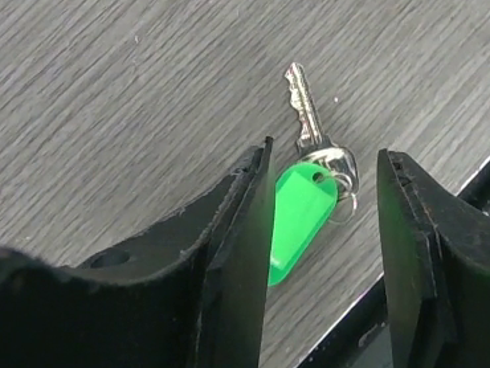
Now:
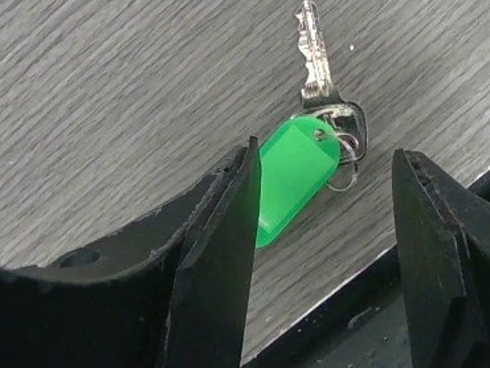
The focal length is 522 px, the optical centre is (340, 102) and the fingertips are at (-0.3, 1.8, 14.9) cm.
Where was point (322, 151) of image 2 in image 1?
[322, 191]
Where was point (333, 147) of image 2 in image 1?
[330, 186]
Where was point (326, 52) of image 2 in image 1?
[315, 105]
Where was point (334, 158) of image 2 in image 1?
[332, 195]
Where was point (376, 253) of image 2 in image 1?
[377, 275]
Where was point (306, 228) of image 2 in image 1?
[313, 261]
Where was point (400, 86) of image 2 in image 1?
[380, 128]
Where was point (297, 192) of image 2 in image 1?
[304, 230]
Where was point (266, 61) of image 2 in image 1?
[263, 119]
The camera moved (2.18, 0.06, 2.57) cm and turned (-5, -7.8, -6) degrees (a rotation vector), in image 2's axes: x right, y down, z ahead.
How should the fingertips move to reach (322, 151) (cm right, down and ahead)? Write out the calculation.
Same point in image 1: (322, 191)
Lens distortion: small
With the camera's turn undone = (322, 191) rotated by (5, 7.8, 6) degrees = (386, 146)
Disparity in x = 386 − 322 = 64 px
Pixels from centre = 386 − 340 = 46 px
Depth = (focal length × move right − pixels from centre × move ahead) ÷ disparity = (522 × 2.18 − 46 × 2.57) ÷ 64 = (1137.96 − 118.22) ÷ 64 = 1019.74 ÷ 64 = 15.9 cm
Right of the camera = (x − centre x) × depth ÷ focal length = (322 − 340) × 15.9 ÷ 522 = -0.5 cm
Down from the camera = (y − centre y) × depth ÷ focal length = (151 − 102) × 15.9 ÷ 522 = 1.5 cm
Offset = (right, down, depth) − fingertips = (-0.5, 1.5, 15.9) − (-0.3, 1.8, 14.9) = (-0.2, -0.3, 1.0) cm
Would closing now pinch that exact spot? maybe
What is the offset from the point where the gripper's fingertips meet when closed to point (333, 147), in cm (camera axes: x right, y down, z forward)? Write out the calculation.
Same point in image 1: (330, 186)
Lens distortion: small
With the camera's turn undone = (330, 186) rotated by (5, 7.8, 6) degrees = (395, 142)
Disparity in x = 395 − 333 = 62 px
Pixels from centre = 395 − 340 = 55 px
Depth = (focal length × move right − pixels from centre × move ahead) ÷ disparity = (522 × 2.18 − 55 × 2.57) ÷ 62 = (1137.96 − 141.35) ÷ 62 = 996.61 ÷ 62 = 16.1 cm
Right of the camera = (x − centre x) × depth ÷ focal length = (333 − 340) × 16.1 ÷ 522 = -0.2 cm
Down from the camera = (y − centre y) × depth ÷ focal length = (147 − 102) × 16.1 ÷ 522 = 1.4 cm
Offset = (right, down, depth) − fingertips = (-0.2, 1.4, 16.1) − (-0.3, 1.8, 14.9) = (0.1, -0.4, 1.2) cm
Would closing now pinch that exact spot? maybe
